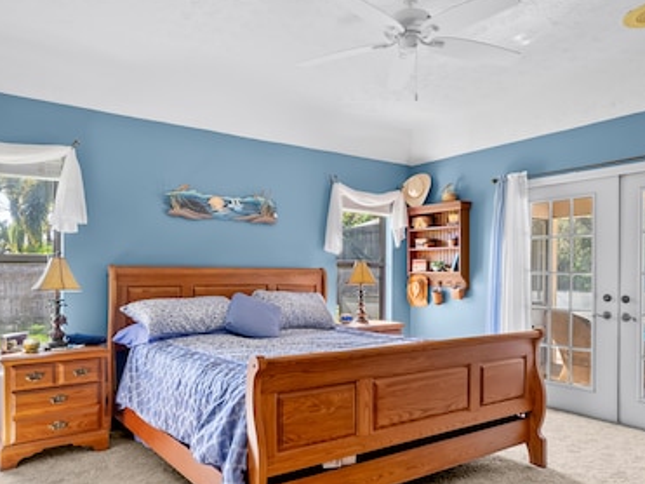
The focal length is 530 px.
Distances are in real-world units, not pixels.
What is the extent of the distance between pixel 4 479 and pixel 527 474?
10.3 ft

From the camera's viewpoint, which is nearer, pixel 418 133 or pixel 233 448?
pixel 233 448

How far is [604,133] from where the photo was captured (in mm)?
4580

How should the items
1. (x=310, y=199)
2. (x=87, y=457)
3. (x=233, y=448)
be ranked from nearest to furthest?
(x=233, y=448) < (x=87, y=457) < (x=310, y=199)

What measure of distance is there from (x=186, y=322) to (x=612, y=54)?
11.6ft

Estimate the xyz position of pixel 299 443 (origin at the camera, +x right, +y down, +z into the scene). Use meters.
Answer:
(-0.11, 0.92, 2.34)

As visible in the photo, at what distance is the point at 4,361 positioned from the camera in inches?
122

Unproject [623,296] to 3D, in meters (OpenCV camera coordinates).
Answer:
(2.44, 0.46, 4.41)

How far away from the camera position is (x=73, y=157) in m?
3.81

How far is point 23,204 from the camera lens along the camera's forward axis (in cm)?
381

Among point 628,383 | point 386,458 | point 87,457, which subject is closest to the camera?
point 386,458

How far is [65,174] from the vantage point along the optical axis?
148 inches

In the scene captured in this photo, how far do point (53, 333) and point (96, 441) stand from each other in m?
0.79

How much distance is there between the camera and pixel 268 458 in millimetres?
2233

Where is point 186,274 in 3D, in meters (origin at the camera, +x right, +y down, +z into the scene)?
(-1.13, 0.27, 4.30)

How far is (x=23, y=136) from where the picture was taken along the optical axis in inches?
146

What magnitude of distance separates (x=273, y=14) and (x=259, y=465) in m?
2.50

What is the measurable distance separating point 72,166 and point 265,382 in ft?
8.18

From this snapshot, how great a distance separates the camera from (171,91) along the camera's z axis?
4.22 meters

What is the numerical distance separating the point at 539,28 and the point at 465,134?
2017 mm

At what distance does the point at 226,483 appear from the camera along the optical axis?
2.20 m

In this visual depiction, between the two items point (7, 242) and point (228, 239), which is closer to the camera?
point (7, 242)

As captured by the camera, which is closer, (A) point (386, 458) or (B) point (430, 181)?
(A) point (386, 458)
